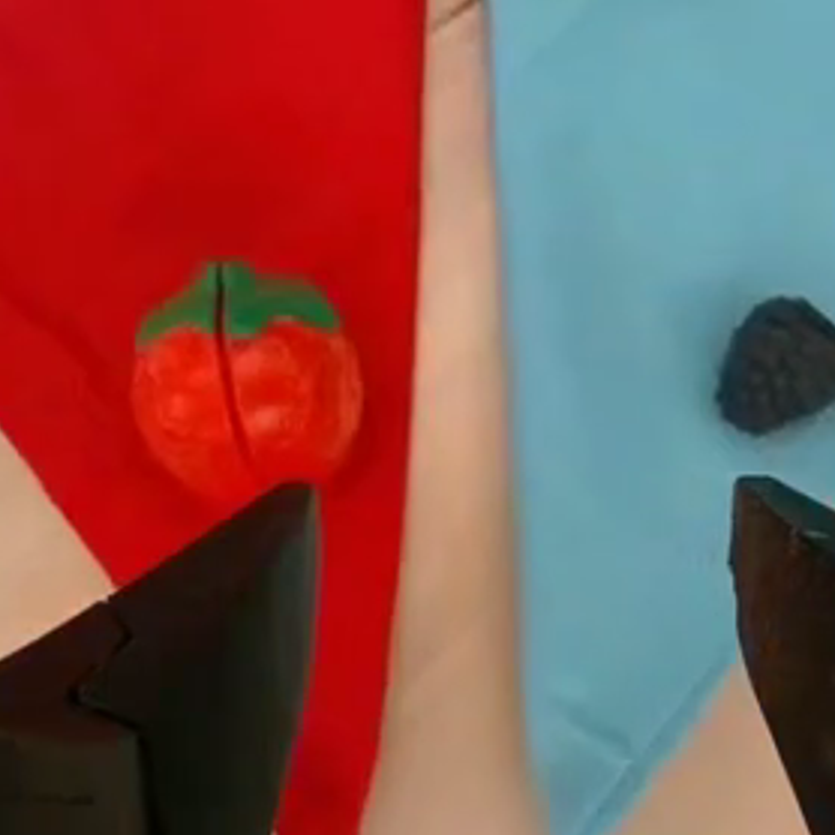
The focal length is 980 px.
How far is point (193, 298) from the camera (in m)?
0.174
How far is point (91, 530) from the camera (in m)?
0.196
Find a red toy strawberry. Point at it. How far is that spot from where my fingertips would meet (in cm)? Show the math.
Where the fingertips would meet: at (498, 521), depth ≈ 11.0 cm
Red toy strawberry: at (250, 394), depth ≈ 16.6 cm
Ahead = object depth − fingertip depth = 16.6 − 11.0 = 5.6 cm
Right of the fingertips ≈ -3.7 cm
Down from the fingertips ≈ -1.2 cm
Straight-line distance = √(ahead² + right² + down²) = √(5.6² + (-3.7)² + (-1.2)²) = 6.8 cm
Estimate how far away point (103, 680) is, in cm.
6.2
